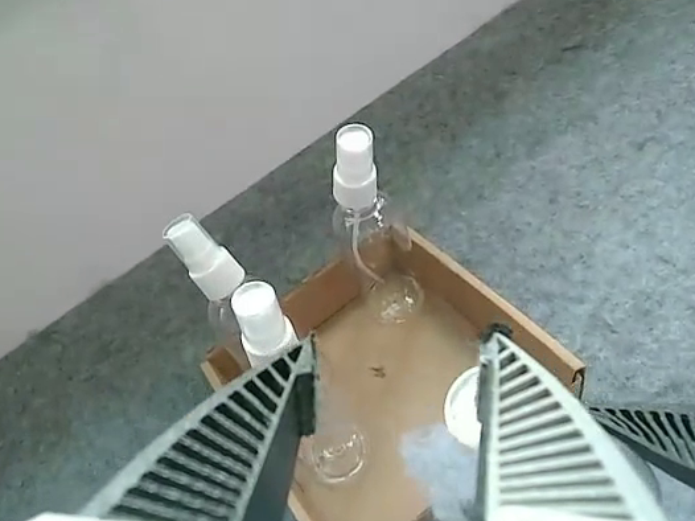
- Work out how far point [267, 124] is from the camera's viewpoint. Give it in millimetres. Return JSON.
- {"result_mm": 511}
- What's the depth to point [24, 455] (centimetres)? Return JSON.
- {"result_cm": 37.2}
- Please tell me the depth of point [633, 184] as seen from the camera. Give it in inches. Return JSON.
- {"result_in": 14.6}
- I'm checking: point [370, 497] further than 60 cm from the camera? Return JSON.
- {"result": false}
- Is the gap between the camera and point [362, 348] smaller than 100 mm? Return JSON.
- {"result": false}
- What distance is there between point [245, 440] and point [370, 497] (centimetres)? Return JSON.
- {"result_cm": 22.2}
